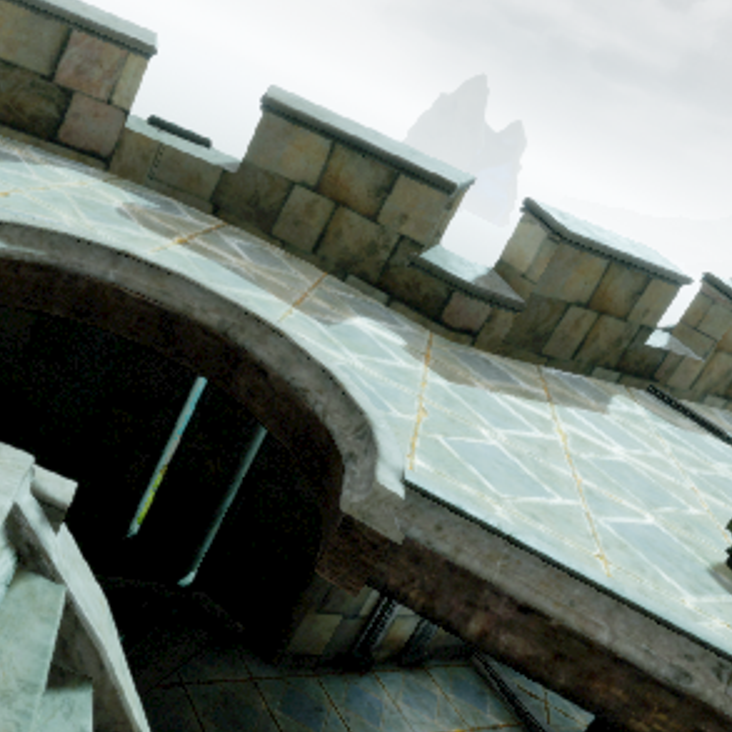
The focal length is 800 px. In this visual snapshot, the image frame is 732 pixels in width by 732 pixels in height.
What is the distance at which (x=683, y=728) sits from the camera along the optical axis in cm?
473

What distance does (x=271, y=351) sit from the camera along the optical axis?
19.7 feet

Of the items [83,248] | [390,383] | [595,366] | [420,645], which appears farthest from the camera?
[420,645]

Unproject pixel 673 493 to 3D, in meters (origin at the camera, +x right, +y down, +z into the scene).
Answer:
(2.38, 0.98, 7.21)

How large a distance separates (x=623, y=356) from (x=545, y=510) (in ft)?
16.8

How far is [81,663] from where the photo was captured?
9.67 feet

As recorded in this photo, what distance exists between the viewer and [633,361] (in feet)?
33.8

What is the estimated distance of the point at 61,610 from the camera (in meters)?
2.76

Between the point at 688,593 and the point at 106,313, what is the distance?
434 cm

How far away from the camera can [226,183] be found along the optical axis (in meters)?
8.54

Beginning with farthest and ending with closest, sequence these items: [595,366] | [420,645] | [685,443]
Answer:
[420,645]
[595,366]
[685,443]

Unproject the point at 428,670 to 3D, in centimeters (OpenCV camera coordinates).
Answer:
(68, 396, 1130)

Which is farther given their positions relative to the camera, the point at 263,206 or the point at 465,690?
the point at 465,690

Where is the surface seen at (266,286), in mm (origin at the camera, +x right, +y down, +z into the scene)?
(-938, -739, 7123)

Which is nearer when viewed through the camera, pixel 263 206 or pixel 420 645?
pixel 263 206

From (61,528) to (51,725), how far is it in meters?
0.69

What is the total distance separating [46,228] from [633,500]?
189 inches

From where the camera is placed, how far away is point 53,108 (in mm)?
7673

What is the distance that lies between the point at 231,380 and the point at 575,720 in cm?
841

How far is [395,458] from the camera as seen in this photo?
16.0 ft

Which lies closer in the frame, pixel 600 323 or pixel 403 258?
pixel 403 258

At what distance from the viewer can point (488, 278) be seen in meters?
8.58

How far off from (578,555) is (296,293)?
3.43m
